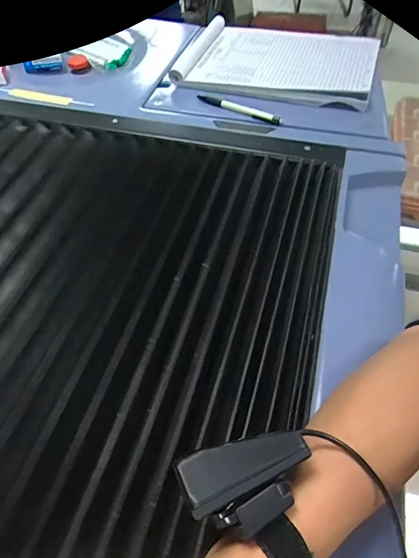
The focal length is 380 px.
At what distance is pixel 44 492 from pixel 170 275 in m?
0.21

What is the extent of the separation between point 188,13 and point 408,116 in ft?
6.47

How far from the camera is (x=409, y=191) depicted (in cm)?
66.7

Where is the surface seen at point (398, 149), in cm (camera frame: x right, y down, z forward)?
(24.5, -16.7, 49.3)

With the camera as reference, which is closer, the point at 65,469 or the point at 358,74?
the point at 65,469

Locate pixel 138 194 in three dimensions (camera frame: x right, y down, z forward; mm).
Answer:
(-85, -101, 456)

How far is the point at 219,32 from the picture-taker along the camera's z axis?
2.254ft

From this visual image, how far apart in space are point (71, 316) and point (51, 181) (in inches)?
8.32

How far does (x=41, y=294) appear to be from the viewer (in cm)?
39.3

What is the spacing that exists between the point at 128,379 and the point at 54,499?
98mm

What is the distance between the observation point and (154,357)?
33.7 centimetres

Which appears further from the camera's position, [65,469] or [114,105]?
[114,105]

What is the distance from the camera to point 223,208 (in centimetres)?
44.6

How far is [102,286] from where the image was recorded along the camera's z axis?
0.38 meters

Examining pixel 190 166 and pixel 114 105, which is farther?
pixel 114 105

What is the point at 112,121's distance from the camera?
0.56 meters

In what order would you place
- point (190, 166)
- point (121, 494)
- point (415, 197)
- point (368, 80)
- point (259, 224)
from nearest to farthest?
point (121, 494) → point (259, 224) → point (190, 166) → point (368, 80) → point (415, 197)

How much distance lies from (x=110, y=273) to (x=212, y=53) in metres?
0.47

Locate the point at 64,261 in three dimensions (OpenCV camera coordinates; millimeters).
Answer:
(-157, -19, 414)

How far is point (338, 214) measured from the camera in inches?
16.71

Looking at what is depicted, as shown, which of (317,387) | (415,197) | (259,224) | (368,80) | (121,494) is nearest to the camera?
(121,494)

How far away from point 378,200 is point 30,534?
47.7 centimetres

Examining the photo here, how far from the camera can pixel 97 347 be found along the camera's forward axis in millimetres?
341
